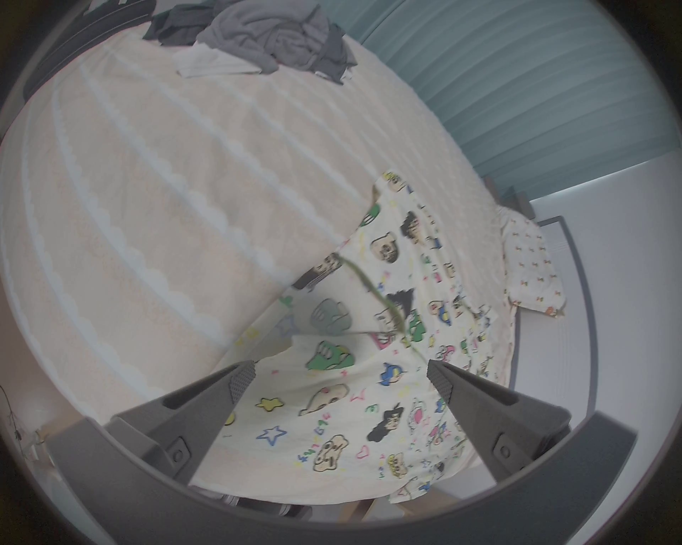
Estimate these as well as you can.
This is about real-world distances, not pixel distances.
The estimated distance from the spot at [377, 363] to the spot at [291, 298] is 12.7 cm.
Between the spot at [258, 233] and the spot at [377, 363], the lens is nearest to the spot at [258, 233].
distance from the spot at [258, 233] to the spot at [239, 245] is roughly 2.1 cm
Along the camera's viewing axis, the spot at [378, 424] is 19.1 cm out.
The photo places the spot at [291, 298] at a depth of 17.1 cm.
